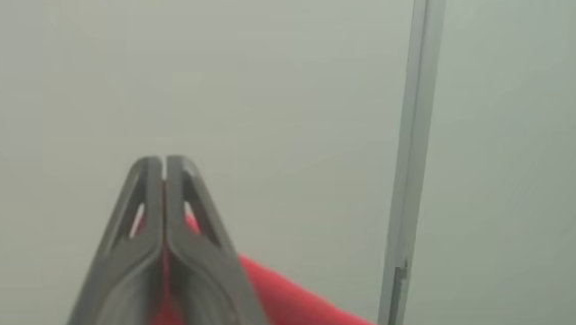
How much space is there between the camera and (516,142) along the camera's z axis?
3.609 ft

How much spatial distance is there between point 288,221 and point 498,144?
1.563 feet

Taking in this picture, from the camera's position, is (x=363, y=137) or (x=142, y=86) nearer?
(x=142, y=86)

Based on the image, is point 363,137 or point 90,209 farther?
point 363,137

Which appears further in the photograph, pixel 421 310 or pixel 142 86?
pixel 421 310

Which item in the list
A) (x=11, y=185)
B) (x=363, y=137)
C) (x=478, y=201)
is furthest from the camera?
(x=478, y=201)

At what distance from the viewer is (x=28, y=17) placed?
604 mm

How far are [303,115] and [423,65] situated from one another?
26.1 centimetres

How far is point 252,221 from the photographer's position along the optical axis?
2.727ft

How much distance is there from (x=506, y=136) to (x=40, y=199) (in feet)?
2.916

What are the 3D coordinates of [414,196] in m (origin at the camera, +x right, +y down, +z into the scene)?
(0.227, 0.062, 0.998)

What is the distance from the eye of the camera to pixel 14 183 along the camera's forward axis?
2.041ft

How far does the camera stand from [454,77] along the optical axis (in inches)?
39.67

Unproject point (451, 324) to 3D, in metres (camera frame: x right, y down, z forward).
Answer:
(0.316, 0.320, 1.091)

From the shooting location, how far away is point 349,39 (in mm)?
883

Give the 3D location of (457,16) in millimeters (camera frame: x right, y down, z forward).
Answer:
(309, -271, 991)

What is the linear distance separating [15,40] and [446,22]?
0.757 metres

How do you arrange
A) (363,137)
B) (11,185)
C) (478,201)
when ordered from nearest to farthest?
1. (11,185)
2. (363,137)
3. (478,201)

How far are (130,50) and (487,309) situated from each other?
2.915ft

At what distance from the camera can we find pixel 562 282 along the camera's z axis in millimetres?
1217

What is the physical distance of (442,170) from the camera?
3.360 feet

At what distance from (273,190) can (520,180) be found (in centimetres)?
55.7

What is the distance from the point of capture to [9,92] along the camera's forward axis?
0.603 meters
